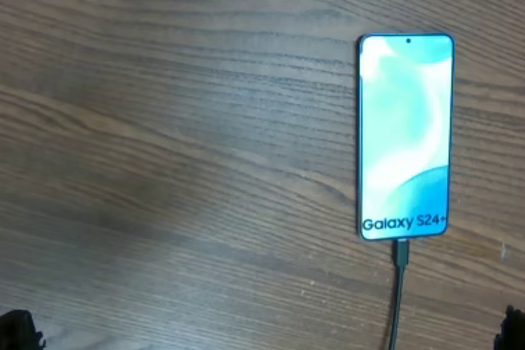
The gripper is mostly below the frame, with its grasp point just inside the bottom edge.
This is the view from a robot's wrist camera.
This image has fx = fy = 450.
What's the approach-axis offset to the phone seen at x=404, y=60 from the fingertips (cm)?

The gripper's remaining advance to be level with the phone seen at x=404, y=60 is 26.9 centimeters.

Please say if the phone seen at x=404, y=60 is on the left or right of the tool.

With respect to the fingers, the phone seen at x=404, y=60 is located on the right.

